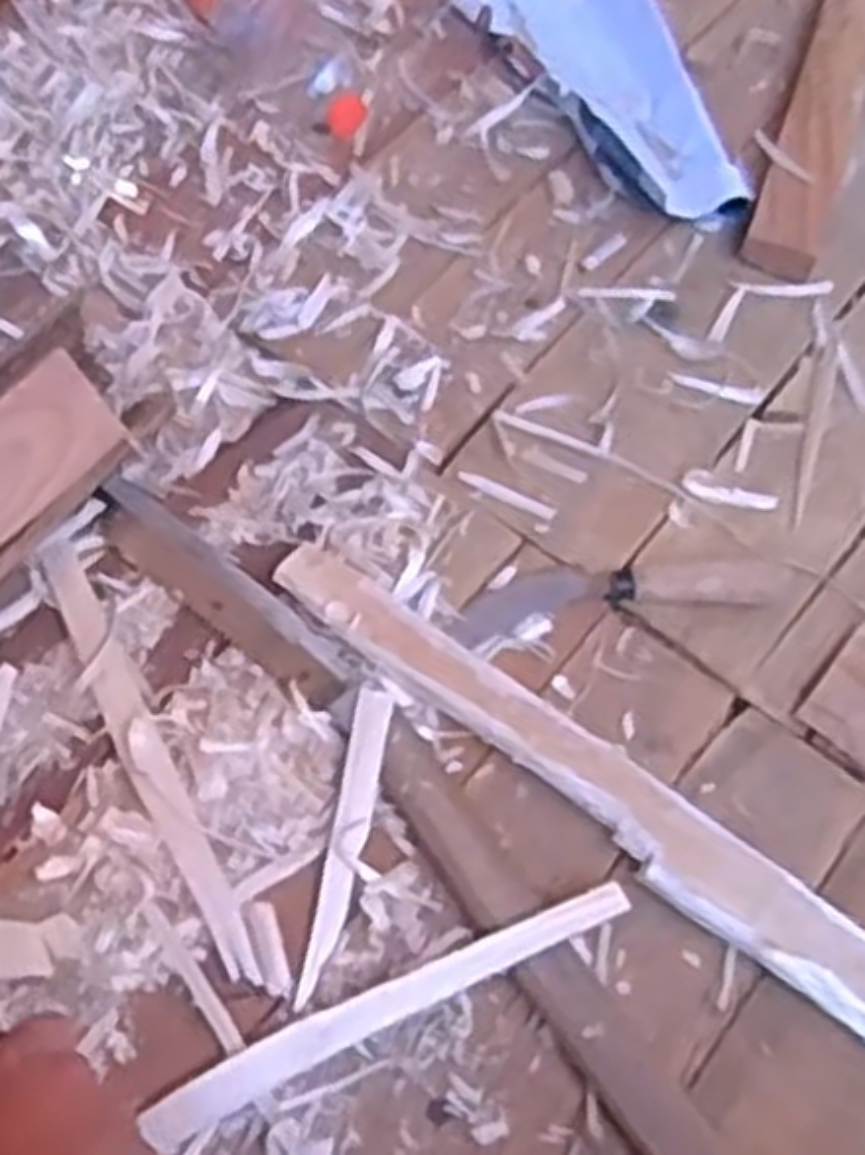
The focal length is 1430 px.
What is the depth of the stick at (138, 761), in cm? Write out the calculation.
Endpoints: (56, 544), (253, 986)
Physical span ≈ 24.3 cm
Span in pixels = √((253 − 56)² + (986 − 544)²) = 484 px
Depth = focal length × physical span / span in pixels = 1430 × 24.3 / 484 = 71.8 cm
